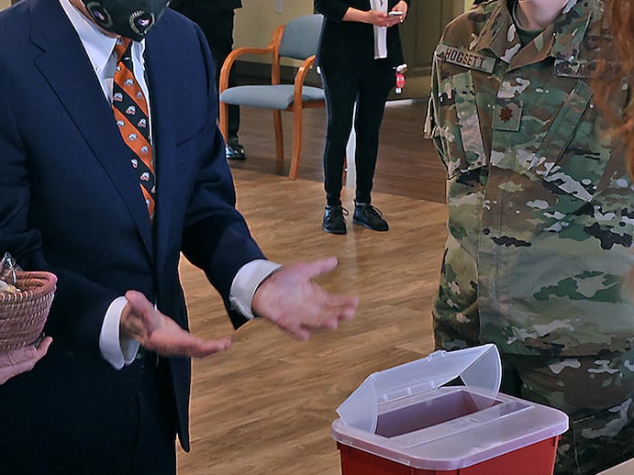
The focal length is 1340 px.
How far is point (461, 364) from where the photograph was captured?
5.92ft

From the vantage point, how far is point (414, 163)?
8.36 metres

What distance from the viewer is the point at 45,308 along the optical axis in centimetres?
172

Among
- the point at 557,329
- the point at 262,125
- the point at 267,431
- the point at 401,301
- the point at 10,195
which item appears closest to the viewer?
the point at 10,195

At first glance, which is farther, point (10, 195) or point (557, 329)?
point (557, 329)

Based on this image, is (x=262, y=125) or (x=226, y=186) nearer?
(x=226, y=186)

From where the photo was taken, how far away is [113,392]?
2.00 meters

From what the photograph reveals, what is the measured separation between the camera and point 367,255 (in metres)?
6.19

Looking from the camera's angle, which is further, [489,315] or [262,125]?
[262,125]

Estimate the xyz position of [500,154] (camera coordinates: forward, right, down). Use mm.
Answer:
(2341, 320, -145)

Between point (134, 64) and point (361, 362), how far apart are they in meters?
2.87

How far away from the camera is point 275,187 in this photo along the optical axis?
7523 mm

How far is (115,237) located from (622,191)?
2.89 ft

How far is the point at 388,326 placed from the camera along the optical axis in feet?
17.0

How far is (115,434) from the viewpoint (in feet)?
6.55

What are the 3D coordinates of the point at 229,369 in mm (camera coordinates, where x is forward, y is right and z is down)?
(4723, -307, 462)

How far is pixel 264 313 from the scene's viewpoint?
1979 mm

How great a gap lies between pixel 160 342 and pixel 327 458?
7.26ft

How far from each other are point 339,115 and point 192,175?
459 centimetres

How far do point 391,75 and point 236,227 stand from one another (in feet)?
15.0

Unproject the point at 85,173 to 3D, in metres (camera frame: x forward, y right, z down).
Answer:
(1.92, -0.33, -0.09)

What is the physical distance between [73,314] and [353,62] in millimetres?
4791

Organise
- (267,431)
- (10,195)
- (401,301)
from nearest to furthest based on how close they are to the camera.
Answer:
(10,195) → (267,431) → (401,301)
